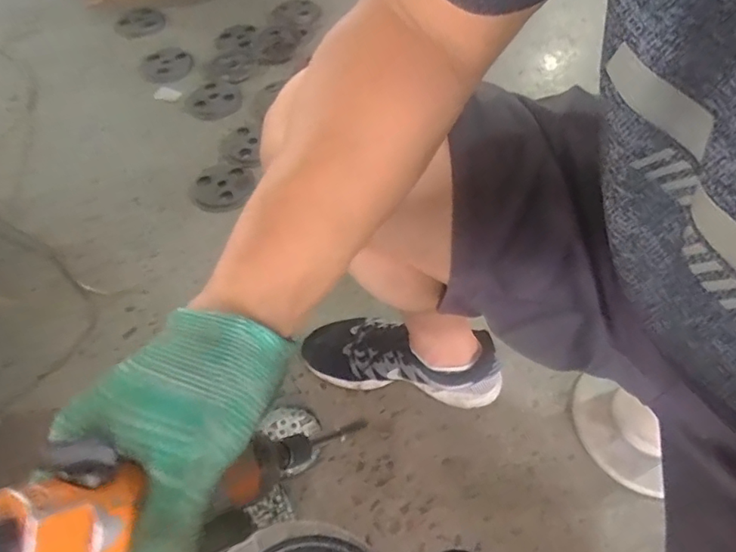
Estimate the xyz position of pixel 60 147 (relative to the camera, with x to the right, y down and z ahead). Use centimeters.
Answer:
(-62.5, -26.1, 105.2)

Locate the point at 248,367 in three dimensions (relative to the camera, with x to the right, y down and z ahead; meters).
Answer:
(-0.055, 0.042, 0.238)

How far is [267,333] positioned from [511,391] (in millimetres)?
602

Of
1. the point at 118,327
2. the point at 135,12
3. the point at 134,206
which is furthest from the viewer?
the point at 135,12

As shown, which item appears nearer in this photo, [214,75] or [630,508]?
[630,508]

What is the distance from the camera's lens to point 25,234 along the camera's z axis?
0.959 meters

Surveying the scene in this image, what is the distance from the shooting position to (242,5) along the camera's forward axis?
1.362 m

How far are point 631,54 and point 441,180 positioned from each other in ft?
0.611

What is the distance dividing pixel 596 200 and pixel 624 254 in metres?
0.159

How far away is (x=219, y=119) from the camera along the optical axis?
1117mm

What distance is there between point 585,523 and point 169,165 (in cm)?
95.8

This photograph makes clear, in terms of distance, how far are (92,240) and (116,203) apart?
9.5 cm

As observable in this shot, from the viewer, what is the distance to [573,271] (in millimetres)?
432

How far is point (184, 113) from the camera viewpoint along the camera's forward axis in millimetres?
1130

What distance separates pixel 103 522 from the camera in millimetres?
199

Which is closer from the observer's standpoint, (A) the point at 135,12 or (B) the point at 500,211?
(B) the point at 500,211

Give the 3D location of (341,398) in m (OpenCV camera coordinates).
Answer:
(-0.039, 0.181, 0.765)

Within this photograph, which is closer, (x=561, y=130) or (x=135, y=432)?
(x=135, y=432)

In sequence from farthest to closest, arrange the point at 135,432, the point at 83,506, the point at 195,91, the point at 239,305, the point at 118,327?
the point at 195,91
the point at 118,327
the point at 239,305
the point at 135,432
the point at 83,506

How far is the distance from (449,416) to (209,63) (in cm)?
98.0

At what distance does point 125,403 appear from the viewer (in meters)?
0.222

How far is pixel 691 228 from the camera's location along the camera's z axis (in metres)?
0.226

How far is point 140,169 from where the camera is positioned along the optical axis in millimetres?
1037
